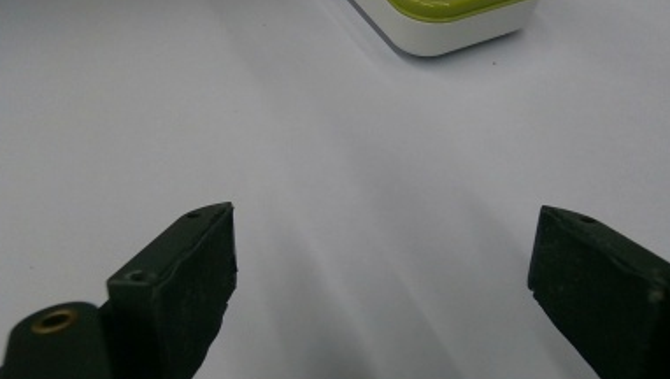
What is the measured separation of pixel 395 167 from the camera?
0.177m

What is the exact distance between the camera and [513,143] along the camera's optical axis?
0.184 m

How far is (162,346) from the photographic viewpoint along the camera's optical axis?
0.063 meters

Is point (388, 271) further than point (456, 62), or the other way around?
point (456, 62)

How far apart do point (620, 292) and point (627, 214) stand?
0.123 meters

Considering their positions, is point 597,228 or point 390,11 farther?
point 390,11

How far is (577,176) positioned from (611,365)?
12.6 cm

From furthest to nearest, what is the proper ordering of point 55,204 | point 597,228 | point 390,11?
1. point 390,11
2. point 55,204
3. point 597,228

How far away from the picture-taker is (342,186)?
172 millimetres

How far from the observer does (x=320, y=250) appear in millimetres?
156

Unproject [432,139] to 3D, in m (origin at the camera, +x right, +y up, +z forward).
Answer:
(0.048, 0.025, 0.186)

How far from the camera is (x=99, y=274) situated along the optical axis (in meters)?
0.152

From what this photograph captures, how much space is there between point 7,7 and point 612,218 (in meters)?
0.364

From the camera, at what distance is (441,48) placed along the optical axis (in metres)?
0.205

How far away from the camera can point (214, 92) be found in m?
0.206

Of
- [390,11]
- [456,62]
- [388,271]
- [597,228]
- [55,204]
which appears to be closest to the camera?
[597,228]

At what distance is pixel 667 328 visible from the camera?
0.061 m

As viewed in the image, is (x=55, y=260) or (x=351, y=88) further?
(x=351, y=88)

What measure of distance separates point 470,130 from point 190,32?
17.4 centimetres

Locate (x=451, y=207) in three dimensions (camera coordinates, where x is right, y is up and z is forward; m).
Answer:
(0.051, -0.008, 0.165)

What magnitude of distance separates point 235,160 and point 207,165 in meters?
0.013

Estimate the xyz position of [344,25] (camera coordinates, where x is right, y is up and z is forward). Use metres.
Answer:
(0.006, 0.101, 0.235)

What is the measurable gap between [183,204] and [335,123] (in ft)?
0.267
